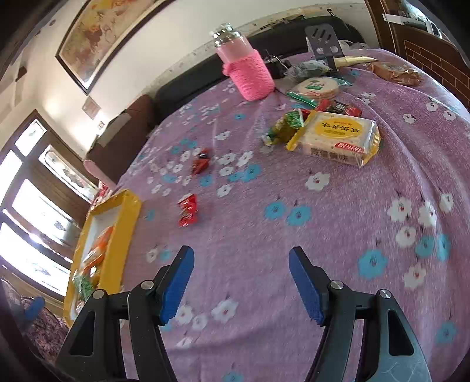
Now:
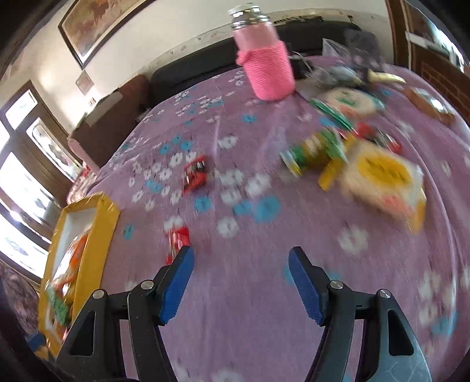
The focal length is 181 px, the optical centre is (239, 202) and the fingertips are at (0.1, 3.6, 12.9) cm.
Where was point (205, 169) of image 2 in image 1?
[207, 157]
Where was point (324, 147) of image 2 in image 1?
[286, 121]
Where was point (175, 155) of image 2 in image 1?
[184, 153]
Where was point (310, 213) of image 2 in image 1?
[283, 170]
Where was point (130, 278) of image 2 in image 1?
[151, 248]
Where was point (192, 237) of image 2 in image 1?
[199, 204]
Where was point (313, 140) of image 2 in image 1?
[280, 119]
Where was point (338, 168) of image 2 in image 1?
[299, 134]
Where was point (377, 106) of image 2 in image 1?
[341, 85]
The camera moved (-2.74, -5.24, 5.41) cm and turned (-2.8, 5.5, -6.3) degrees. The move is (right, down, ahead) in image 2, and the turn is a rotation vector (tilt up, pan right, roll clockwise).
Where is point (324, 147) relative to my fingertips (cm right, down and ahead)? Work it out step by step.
Same point in image 1: (286, 121)
Lens distortion: noticeable, but triangulation still works here
Corrected for the turn = (286, 121) rotated by (2.8, -5.5, 6.3) degrees = (278, 117)
Parallax in x = 278 - 324 = -46 px
Pixels from centre = 278 - 239 = 39 px
Depth = (focal length * move right - pixels from centre * move ahead) / parallax = (181 * (-2.74) - 39 * 5.41) / (-46) = (-495.94 - 210.99) / (-46) = -706.93 / (-46) = 15.4 cm
Right of the camera ~ 8.1 cm
Down from the camera ~ -5.2 cm
From the fingertips = (right, down, depth) - fingertips = (8.1, -5.2, 15.4) - (0.1, 3.6, 12.9) = (8.0, -8.8, 2.5) cm
Between the fingers? no
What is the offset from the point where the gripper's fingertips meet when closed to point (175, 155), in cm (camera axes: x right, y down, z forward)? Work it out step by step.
Same point in image 1: (184, 153)
Lens distortion: small
Corrected for the turn = (184, 153) rotated by (2.8, -5.5, 6.3) degrees = (170, 134)
Parallax in y = 134 - 155 = -21 px
Pixels from centre = 134 - 202 = -68 px
Depth = (focal length * move down - pixels from centre * move ahead) / parallax = (181 * (-5.24) - (-68) * 5.41) / (-21) = (-948.44 - (-367.88)) / (-21) = -580.56 / (-21) = 27.6 cm
Right of the camera ~ -10.5 cm
Down from the camera ~ -7.6 cm
From the fingertips = (right, down, depth) - fingertips = (-10.5, -7.6, 27.6) - (0.1, 3.6, 12.9) = (-10.6, -11.2, 14.7) cm
Between the fingers? no
